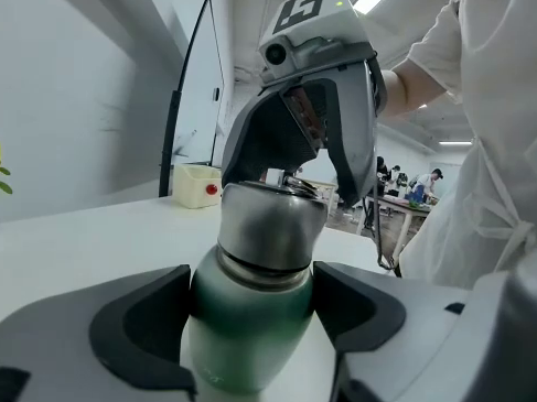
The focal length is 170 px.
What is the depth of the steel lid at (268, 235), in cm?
8.4
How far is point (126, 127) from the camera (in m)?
0.716
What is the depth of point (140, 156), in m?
0.908
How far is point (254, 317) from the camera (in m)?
0.072
